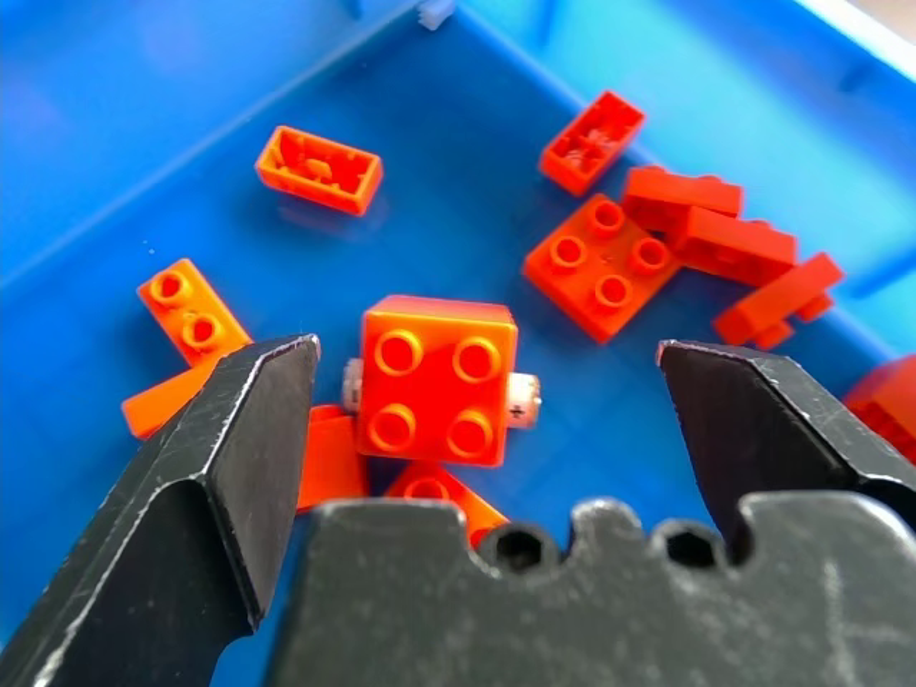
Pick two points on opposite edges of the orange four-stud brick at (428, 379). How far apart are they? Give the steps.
True size ≈ 3.1 cm
Edge pixels: (364, 374), (506, 387)
Size in pixels = √((506 − 364)² + (387 − 374)²) = 143 px
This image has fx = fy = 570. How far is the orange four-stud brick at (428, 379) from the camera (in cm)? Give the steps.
Distance from the camera = focal length × true size ÷ size in pixels = 570 × 3.1 ÷ 143 = 12.4 cm
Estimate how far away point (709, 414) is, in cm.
8.8
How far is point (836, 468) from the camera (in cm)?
6.1
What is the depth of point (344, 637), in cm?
4.3
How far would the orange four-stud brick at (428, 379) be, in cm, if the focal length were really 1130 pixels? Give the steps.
Distance from the camera = focal length × true size ÷ size in pixels = 1130 × 3.1 ÷ 143 = 24.5 cm
